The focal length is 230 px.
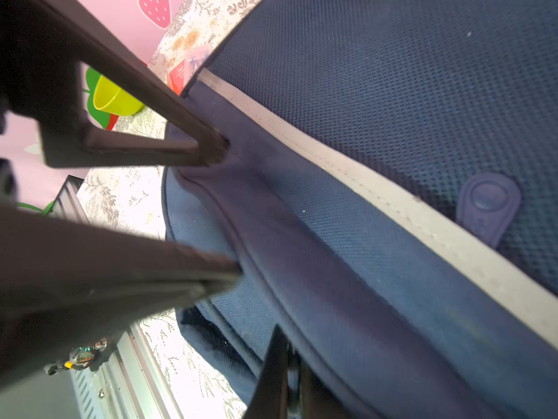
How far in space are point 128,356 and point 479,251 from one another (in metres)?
0.375

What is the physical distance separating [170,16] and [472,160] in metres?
0.684

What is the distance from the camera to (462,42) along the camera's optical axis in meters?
0.077

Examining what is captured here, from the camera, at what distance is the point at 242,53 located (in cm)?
15.0

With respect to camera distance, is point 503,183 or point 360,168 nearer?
point 503,183

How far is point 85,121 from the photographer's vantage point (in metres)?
0.107

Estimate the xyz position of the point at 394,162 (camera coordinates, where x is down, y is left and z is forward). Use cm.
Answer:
(-1.5, -3.9, 7.6)

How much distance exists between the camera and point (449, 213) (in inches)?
2.44

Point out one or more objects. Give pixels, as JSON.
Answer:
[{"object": "yellow-green bowl", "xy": [117, 98]}]

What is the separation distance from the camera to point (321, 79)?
0.110m

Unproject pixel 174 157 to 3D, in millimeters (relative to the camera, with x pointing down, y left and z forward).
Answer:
(-24, 51, 119)

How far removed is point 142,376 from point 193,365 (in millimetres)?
82

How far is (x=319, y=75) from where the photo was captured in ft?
0.366

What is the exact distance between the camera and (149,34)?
52.7 cm

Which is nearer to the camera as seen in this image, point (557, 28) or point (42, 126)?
point (557, 28)

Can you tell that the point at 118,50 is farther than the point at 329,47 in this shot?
No

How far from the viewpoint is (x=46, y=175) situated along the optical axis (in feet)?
1.739

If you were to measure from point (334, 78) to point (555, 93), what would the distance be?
7.4 centimetres
